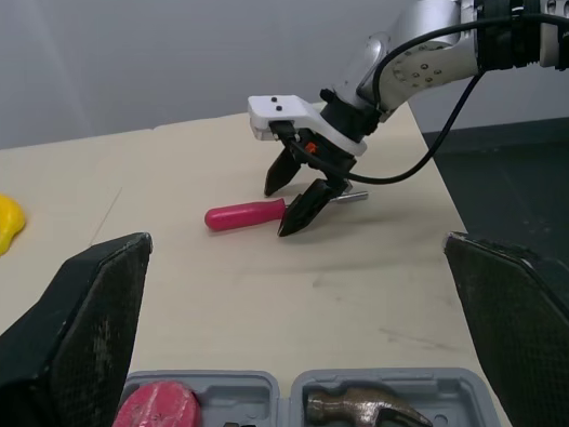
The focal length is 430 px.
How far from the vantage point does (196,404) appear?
279 mm

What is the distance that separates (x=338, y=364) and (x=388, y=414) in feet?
0.171

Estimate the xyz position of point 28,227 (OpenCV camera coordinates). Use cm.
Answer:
(-31.5, 1.8, 50.9)

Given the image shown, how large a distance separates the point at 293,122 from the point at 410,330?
18.9cm

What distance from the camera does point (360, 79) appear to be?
362 mm

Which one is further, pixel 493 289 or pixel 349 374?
pixel 349 374

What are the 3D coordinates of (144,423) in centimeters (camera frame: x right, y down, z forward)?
(-9.0, 13.5, 27.1)

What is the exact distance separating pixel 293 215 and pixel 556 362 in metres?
0.344

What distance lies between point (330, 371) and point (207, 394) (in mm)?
85

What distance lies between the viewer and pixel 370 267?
37.0 centimetres

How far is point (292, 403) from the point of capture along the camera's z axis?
0.882ft

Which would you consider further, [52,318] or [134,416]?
[134,416]

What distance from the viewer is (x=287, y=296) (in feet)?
1.176

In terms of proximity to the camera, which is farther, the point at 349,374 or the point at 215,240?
the point at 215,240

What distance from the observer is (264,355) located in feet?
1.038

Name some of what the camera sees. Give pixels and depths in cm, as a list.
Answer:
- hammer [365, 411]: 26.1 cm

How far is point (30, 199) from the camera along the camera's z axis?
56.3cm

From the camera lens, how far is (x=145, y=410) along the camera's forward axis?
0.910ft
